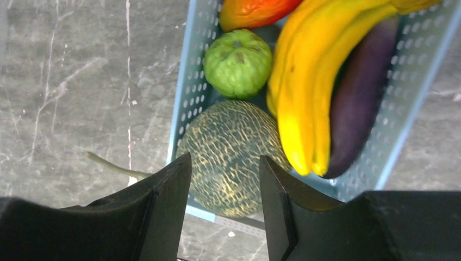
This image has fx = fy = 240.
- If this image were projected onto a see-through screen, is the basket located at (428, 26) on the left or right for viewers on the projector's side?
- Right.
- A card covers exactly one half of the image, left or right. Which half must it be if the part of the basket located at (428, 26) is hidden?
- Right.
